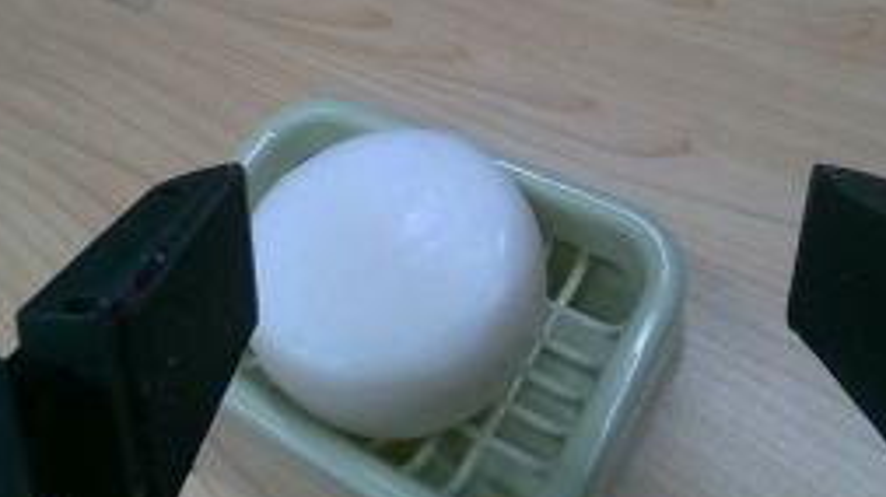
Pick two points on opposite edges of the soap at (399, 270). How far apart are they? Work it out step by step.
Physical size ≈ 6.7 cm
Edges: (399, 127), (399, 439)
Size in the image = 439 - 127 = 312 px
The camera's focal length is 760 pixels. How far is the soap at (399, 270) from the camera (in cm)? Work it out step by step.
Depth = focal length × physical size / size in the image = 760 × 6.7 / 312 = 16.3 cm
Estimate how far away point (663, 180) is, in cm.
21.6
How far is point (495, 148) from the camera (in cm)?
23.3
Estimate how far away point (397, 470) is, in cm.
15.2
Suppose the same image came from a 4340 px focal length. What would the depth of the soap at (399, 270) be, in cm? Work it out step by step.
Depth = focal length × physical size / size in the image = 4340 × 6.7 / 312 = 93.2 cm
